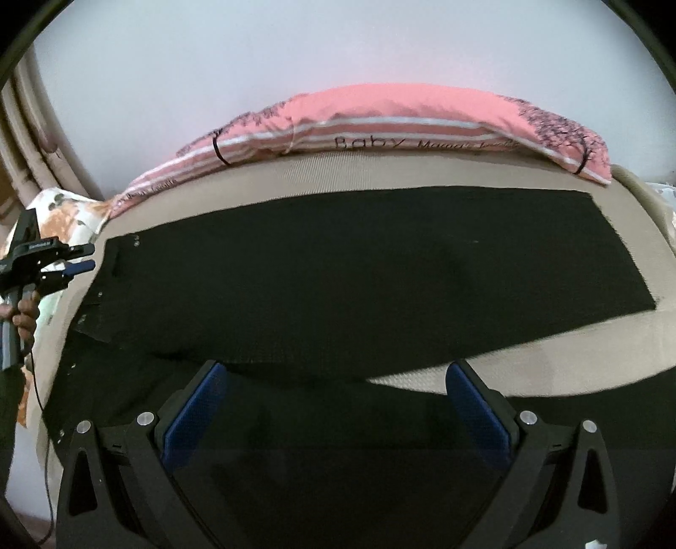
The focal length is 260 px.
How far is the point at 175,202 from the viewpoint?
0.371m

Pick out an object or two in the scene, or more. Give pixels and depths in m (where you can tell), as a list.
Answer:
- pink striped pillow [380, 114]: 0.276 m
- plain white wall [296, 51]
- bed [563, 362]

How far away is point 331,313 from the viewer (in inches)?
7.76

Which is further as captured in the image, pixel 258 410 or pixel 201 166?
pixel 201 166

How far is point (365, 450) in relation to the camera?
0.126 meters

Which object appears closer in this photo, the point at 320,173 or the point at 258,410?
the point at 258,410

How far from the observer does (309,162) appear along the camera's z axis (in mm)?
344

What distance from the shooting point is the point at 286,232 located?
0.261 m

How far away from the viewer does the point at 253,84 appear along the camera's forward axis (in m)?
0.382

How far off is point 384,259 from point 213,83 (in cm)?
51.2

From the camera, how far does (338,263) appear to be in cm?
22.5

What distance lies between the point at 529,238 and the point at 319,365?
231mm

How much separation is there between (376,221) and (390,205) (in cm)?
2.9

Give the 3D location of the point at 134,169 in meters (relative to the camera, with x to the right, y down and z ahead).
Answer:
(-0.542, -0.323, 0.492)

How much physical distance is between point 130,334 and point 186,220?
0.185 metres

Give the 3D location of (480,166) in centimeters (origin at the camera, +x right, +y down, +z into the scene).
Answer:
(19.1, -16.5, 28.3)

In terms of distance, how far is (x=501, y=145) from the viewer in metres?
0.272

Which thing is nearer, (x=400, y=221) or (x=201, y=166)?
(x=400, y=221)
